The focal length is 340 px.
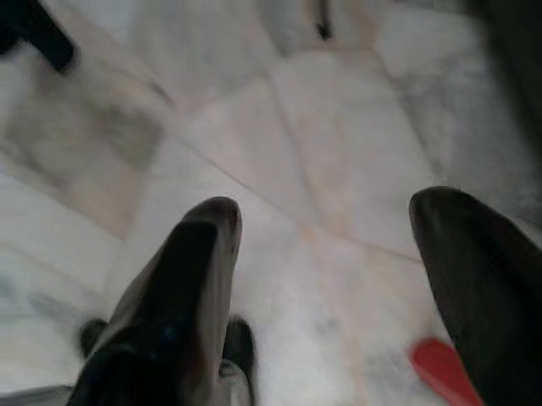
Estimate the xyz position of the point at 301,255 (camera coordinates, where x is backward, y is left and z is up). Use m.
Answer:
(-0.637, -0.057, -0.107)

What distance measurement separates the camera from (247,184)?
2.105 feet

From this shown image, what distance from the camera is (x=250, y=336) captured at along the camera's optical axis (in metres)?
0.622

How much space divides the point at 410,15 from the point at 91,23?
74.4 cm

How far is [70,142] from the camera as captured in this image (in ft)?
2.224

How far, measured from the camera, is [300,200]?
64.4cm

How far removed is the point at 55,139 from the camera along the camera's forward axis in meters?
0.686

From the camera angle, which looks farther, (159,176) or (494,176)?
(494,176)

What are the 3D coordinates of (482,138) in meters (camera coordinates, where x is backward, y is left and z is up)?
(-0.841, -0.524, 0.148)

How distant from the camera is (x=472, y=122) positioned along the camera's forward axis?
2.760 ft

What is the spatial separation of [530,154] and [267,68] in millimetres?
704

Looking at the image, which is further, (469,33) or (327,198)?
(469,33)

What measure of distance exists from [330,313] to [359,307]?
55 mm

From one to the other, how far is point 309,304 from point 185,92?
1.528 feet

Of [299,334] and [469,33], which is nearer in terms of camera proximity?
[299,334]

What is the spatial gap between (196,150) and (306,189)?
0.723ft

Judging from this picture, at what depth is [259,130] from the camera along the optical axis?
652mm

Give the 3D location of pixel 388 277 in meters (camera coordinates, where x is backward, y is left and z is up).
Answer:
(-0.643, -0.222, -0.149)

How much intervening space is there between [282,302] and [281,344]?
77 mm

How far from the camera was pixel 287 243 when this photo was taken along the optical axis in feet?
2.089

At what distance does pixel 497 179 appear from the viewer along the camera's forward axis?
82.9 cm
